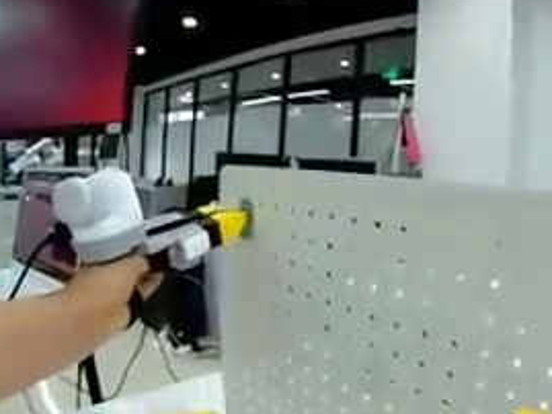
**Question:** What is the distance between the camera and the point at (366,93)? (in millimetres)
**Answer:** Depth: 3964 mm.

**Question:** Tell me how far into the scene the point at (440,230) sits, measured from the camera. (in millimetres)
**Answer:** The point at (440,230) sits about 288 mm away.

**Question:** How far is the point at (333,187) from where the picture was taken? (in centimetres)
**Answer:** It's 36.9 cm away.

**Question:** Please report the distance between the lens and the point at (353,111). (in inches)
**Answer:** 160.6 in, roughly.

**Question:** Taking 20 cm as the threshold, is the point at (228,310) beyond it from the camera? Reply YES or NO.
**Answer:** YES

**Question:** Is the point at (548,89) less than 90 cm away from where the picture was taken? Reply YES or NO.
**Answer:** NO

